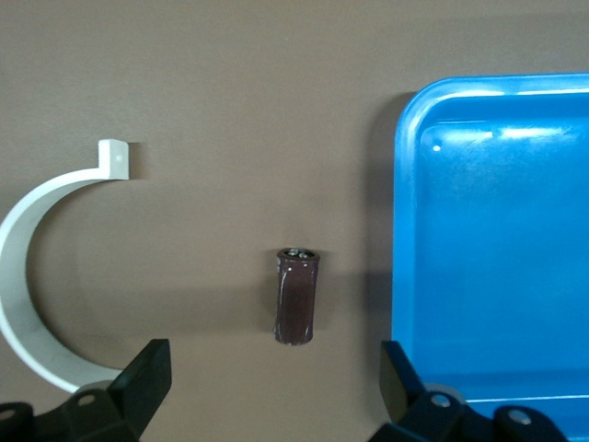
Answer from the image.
Listing the white curved bracket and the electrolytic capacitor by position from left to right, someone accidentally reversed the order. Which ended up last, the white curved bracket or the electrolytic capacitor? Answer in JSON. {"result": "the white curved bracket"}
To move the electrolytic capacitor onto the spot of the white curved bracket by the shortest path, which way does it go in the image, left or right? Answer in JSON. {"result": "left"}
